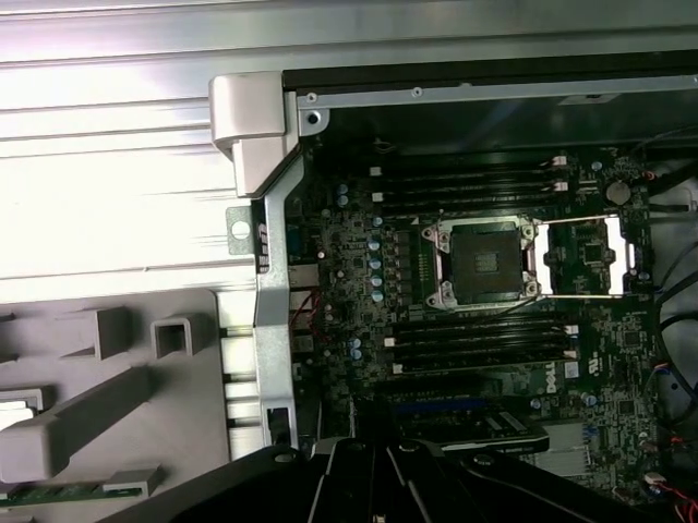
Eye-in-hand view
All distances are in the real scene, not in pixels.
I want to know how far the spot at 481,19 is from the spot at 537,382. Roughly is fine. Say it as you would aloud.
thirty-one centimetres
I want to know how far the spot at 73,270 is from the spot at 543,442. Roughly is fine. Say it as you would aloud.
thirty-nine centimetres
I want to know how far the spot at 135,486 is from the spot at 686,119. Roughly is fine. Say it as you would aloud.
forty-eight centimetres
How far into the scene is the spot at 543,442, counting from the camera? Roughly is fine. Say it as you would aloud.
twenty-nine centimetres
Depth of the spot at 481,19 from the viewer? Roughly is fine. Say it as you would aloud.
thirty-six centimetres
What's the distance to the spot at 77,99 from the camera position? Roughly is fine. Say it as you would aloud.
thirty-six centimetres
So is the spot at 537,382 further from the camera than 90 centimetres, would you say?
no
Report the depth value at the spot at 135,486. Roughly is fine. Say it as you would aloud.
thirty-four centimetres
